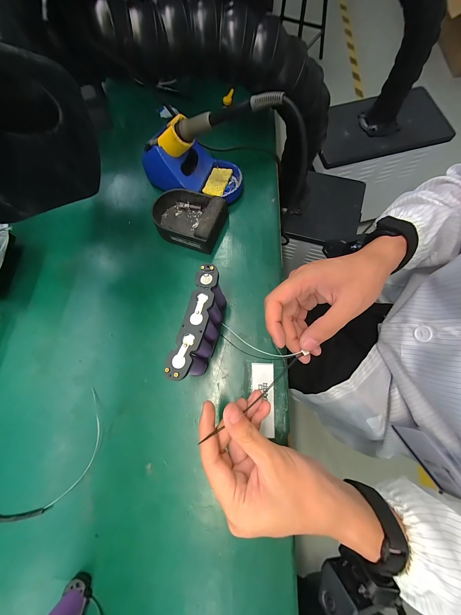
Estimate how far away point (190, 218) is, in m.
0.311
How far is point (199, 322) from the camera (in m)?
0.243
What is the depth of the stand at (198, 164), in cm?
33.1
